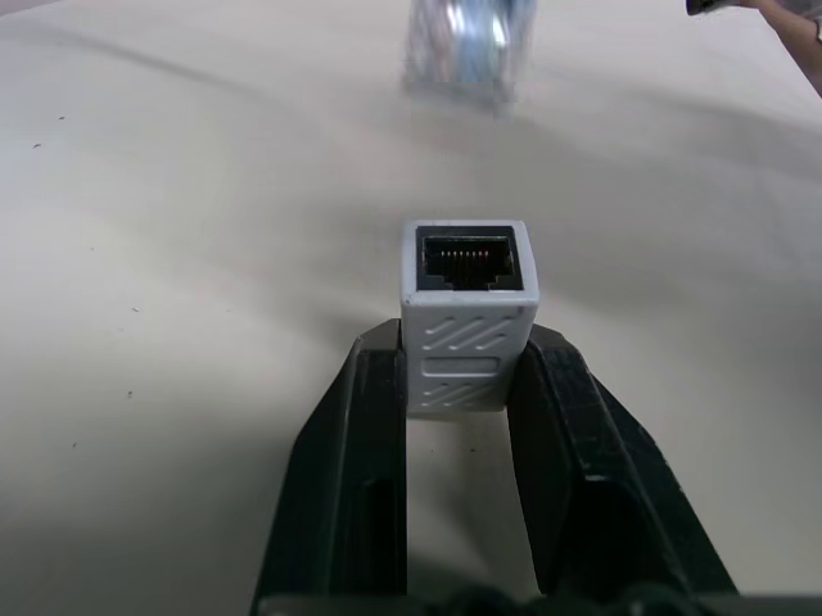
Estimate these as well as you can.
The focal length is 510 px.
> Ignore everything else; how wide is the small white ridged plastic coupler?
2cm
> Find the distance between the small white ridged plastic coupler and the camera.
8cm
